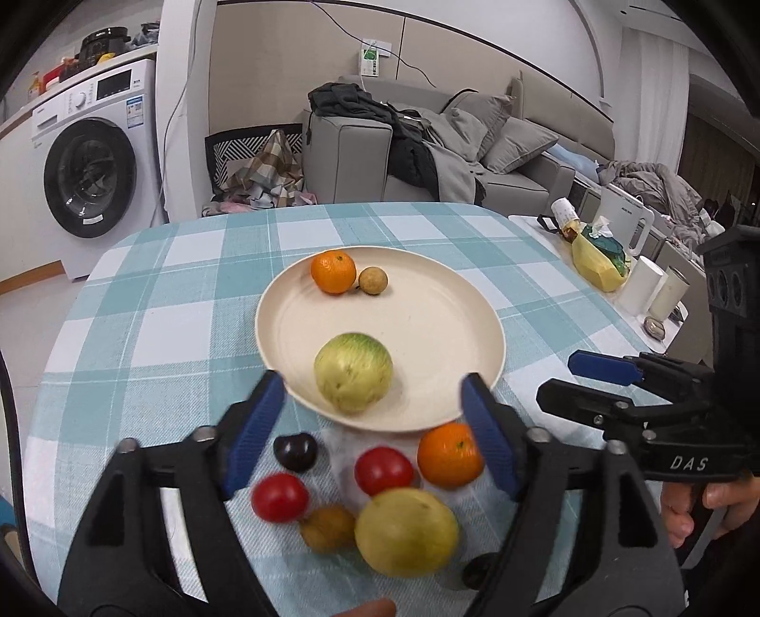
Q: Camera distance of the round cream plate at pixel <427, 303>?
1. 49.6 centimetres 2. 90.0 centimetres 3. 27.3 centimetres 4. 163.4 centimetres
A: 3. 27.3 centimetres
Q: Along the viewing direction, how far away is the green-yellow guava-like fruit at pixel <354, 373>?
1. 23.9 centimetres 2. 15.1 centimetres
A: 2. 15.1 centimetres
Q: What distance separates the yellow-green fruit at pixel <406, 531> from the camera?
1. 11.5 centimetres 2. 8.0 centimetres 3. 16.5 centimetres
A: 2. 8.0 centimetres
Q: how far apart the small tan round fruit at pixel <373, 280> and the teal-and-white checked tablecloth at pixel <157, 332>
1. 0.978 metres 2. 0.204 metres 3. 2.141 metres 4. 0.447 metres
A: 2. 0.204 metres
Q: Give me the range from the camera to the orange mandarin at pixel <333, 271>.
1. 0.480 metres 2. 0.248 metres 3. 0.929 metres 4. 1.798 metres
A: 2. 0.248 metres
